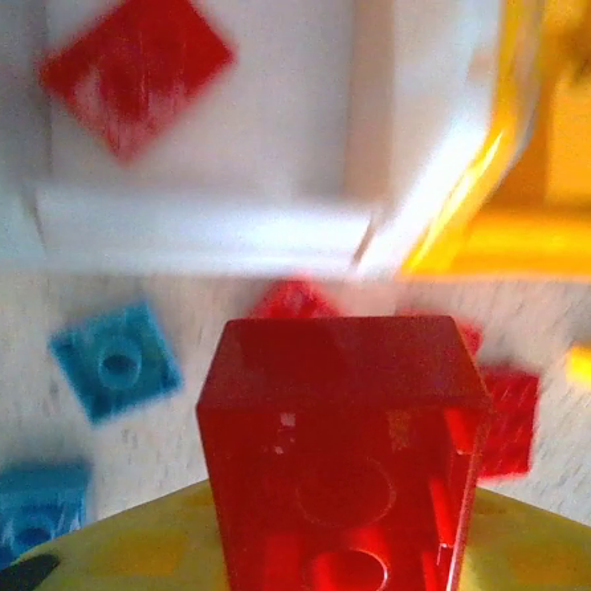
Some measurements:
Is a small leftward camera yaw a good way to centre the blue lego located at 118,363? yes
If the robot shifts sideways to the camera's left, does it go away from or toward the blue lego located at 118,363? toward
